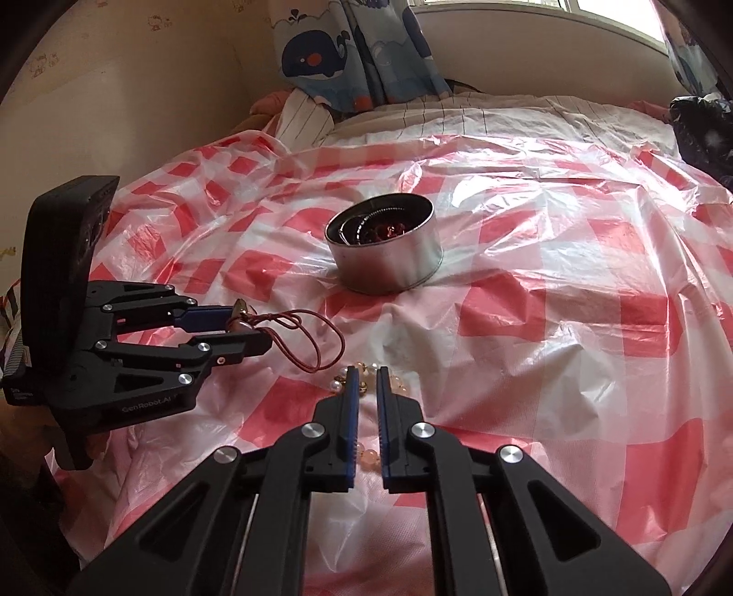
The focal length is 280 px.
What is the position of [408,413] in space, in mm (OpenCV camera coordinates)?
(14, 36, 92)

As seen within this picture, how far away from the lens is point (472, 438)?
0.122 meters

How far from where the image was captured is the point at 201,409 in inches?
6.25

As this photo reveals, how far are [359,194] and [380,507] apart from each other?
329 millimetres

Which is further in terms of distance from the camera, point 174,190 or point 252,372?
point 174,190

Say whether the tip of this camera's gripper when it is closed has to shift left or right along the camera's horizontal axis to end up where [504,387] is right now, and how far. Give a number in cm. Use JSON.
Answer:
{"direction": "right", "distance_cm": 7.1}

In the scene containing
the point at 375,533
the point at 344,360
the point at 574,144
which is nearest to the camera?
the point at 375,533

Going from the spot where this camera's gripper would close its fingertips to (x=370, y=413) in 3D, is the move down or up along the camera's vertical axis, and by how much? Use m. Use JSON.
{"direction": "down", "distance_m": 0.022}

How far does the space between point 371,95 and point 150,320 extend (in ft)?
3.046

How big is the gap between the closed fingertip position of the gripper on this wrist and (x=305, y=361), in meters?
0.072

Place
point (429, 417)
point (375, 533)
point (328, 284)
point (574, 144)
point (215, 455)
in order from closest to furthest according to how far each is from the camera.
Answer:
point (215, 455), point (375, 533), point (429, 417), point (328, 284), point (574, 144)

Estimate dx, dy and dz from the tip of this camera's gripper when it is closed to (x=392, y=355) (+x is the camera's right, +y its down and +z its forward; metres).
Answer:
(0.014, -0.007, 0.043)

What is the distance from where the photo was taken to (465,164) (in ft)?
1.152

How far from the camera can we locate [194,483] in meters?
0.051

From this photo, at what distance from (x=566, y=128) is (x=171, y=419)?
0.843m

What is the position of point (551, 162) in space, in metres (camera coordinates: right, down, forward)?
(0.283, -0.225, 0.326)

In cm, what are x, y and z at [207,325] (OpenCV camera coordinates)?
(-11.0, 1.2, 17.1)

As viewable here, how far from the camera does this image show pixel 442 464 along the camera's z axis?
6.4 centimetres

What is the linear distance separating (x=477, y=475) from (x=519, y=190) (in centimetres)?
31.2

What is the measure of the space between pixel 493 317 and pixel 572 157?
40.6 centimetres

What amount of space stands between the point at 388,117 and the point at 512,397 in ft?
2.597

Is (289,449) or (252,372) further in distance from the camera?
(252,372)

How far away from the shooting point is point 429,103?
2.229ft

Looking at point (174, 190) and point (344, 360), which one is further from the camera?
point (174, 190)

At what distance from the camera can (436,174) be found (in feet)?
1.150

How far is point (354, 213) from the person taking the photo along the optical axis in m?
0.271

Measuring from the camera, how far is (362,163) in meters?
0.476
